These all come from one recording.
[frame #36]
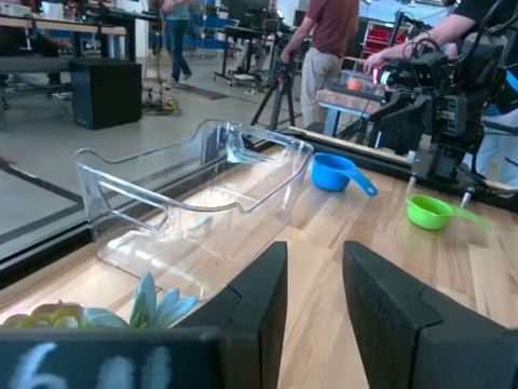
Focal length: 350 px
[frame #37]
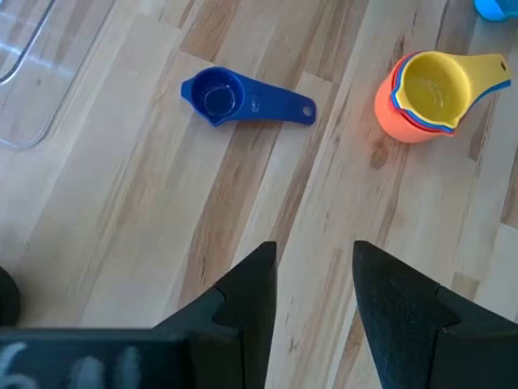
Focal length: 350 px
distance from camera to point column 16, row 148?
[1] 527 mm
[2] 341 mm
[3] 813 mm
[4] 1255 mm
2
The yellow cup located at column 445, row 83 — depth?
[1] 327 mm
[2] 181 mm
1
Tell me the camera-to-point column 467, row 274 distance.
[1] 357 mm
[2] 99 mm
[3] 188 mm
1
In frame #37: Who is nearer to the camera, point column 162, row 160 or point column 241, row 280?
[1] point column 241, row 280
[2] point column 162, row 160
1
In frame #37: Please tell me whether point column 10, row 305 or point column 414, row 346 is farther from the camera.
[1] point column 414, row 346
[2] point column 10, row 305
2
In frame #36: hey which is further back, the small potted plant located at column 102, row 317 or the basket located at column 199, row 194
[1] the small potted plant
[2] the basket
2
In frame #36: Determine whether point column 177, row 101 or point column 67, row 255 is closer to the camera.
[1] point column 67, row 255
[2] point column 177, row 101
1
